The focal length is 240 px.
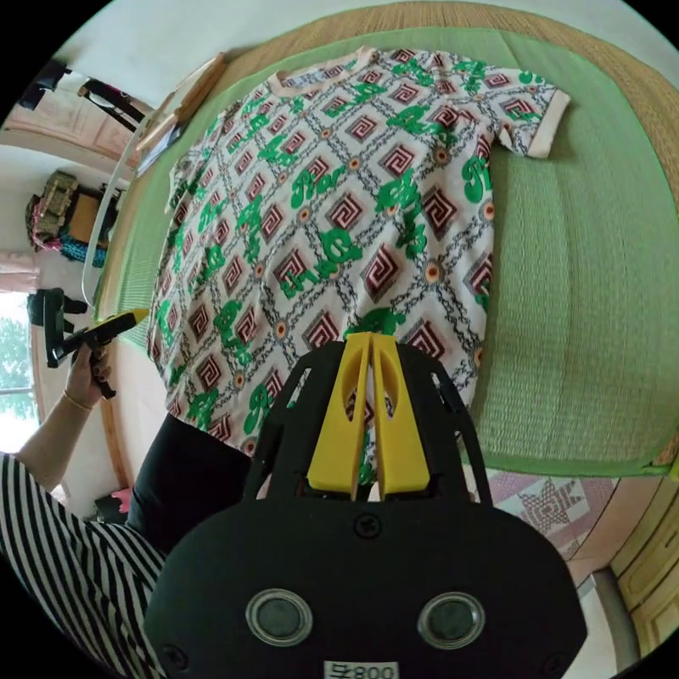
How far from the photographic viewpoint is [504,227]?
0.182 metres

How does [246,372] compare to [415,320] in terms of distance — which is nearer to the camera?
[415,320]

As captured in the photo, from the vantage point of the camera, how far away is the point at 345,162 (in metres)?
0.253

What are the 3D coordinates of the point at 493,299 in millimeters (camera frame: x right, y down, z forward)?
(138, -38, 186)

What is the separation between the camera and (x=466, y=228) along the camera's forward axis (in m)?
0.194

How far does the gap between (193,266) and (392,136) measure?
1.231 ft

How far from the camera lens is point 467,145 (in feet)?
0.617

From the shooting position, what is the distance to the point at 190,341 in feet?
1.171

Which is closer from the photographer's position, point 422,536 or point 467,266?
point 422,536

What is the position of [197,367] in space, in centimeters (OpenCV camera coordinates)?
(-21.7, 4.0, 33.1)

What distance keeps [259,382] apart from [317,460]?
9.27 inches

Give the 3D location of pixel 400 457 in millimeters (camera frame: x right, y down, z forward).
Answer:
(17, 35, 64)

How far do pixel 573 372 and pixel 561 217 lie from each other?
0.155 meters

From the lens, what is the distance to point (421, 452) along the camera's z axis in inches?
2.51

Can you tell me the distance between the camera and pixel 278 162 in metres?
0.302

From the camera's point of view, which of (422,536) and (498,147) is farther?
(498,147)

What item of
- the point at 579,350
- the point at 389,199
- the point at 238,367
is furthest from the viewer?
the point at 238,367

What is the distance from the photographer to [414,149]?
0.216 meters

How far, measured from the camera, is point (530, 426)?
0.163 metres

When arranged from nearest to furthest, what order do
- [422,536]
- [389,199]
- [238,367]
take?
1. [422,536]
2. [389,199]
3. [238,367]

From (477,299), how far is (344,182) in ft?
0.668

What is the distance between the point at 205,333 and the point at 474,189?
0.396m
